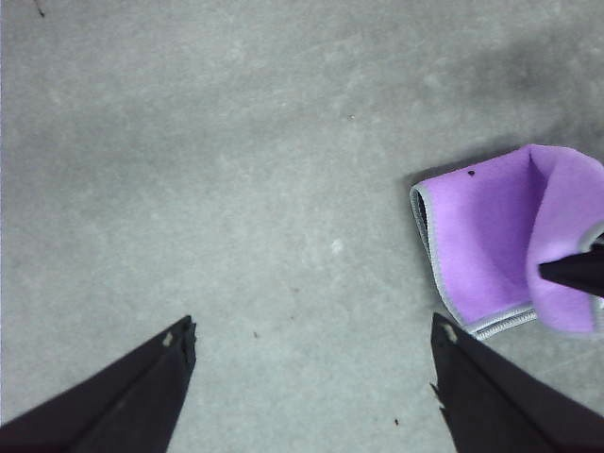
From where the picture was taken, the point at (25,245) is about 28.6 cm away.
By my estimate, the point at (74,309) is 29.1 cm from the camera.
Looking through the camera, the point at (156,212) is about 29.9 cm away.
As the crow flies, the point at (74,309) to the point at (25,245) is 5.2 cm.
